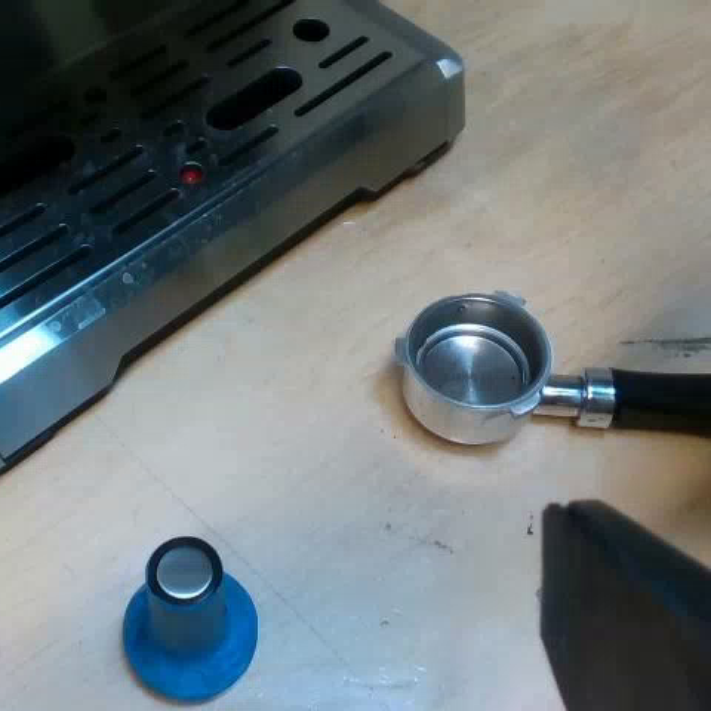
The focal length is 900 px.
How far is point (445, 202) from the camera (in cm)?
46.9
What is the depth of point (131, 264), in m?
0.370
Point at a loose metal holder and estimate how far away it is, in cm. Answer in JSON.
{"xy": [477, 365], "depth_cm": 39.0}
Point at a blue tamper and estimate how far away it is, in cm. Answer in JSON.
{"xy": [191, 622], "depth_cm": 29.1}
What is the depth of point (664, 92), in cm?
52.0
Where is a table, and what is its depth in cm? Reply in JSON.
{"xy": [356, 548], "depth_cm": 36.2}
